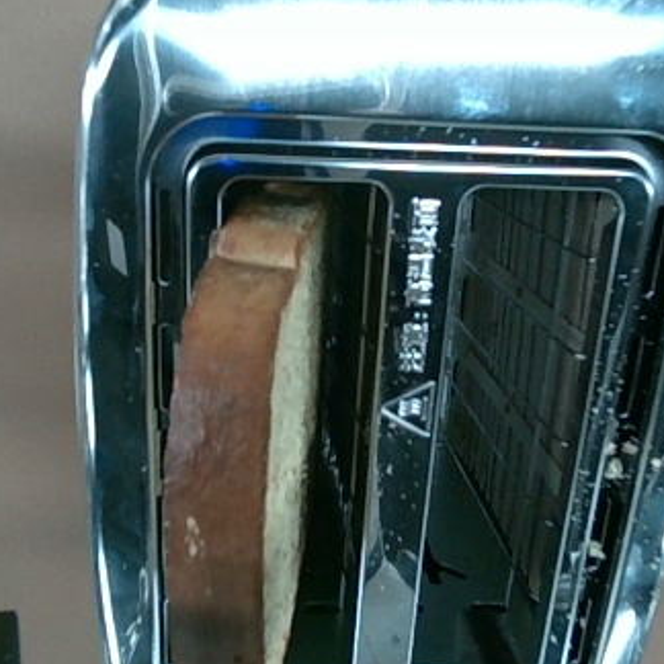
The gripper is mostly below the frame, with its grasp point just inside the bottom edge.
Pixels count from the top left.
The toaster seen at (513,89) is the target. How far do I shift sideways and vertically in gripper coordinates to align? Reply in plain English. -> The in-plane displacement from the gripper axis to the toaster seen at (513,89) amounts to 0.056 m right and 0.112 m up.
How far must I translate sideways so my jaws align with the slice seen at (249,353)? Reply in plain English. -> With respect to the gripper tips, the lateral displacement of the slice seen at (249,353) is 0.003 m right.
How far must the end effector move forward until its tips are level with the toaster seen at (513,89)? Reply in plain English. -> The along-axis distance from the fingertips to the toaster seen at (513,89) works out to 0.007 m.
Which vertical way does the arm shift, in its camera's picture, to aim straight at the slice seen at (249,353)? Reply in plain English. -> Pointing the TCP at the slice seen at (249,353) means moving it in the image up.
